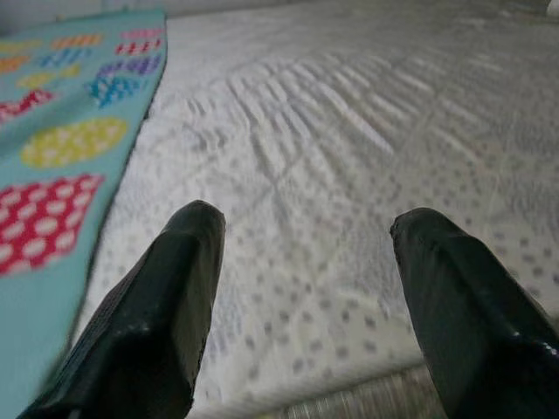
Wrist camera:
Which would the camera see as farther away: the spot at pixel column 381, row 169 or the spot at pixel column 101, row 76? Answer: spot at pixel column 101, row 76
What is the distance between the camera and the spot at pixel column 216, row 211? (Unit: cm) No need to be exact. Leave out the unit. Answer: 10
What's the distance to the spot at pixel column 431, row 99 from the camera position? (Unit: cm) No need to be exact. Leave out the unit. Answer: 52
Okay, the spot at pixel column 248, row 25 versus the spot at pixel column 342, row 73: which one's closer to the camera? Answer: spot at pixel column 342, row 73
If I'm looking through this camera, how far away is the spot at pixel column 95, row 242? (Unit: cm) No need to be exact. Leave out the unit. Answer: 32
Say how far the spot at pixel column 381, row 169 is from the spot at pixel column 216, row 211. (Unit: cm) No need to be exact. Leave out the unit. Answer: 32
